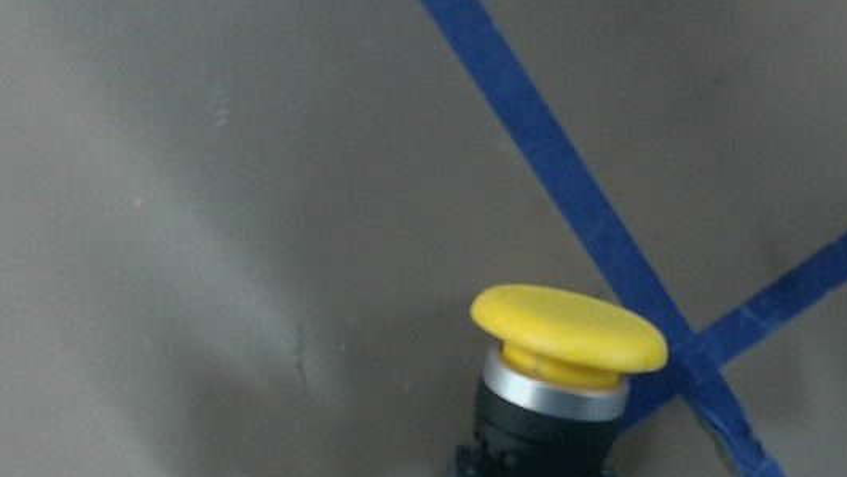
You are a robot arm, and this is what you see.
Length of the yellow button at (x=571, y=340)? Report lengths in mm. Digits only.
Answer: 38
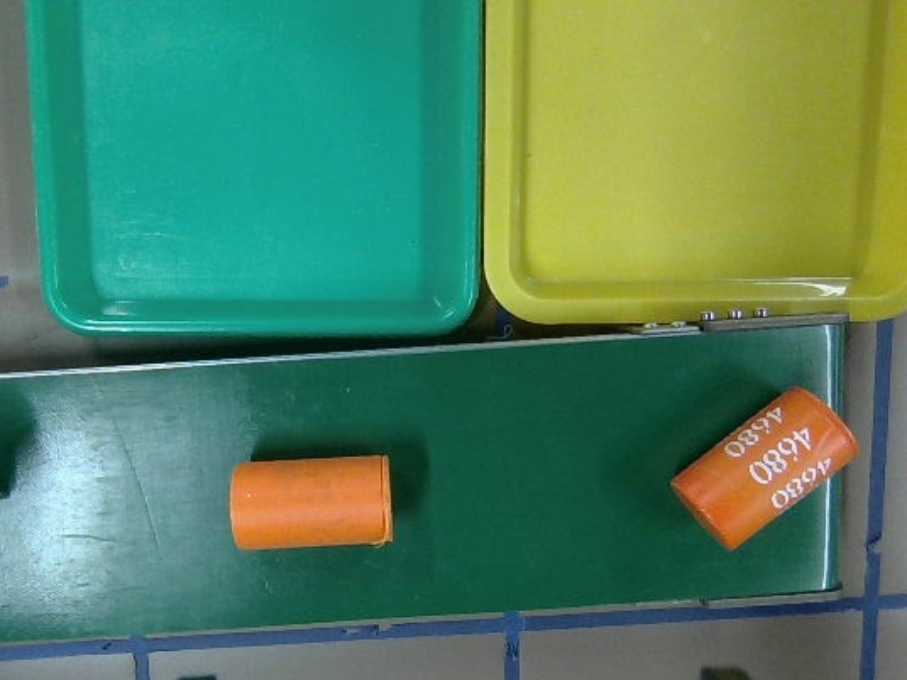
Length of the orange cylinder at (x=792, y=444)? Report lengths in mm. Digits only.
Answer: 88
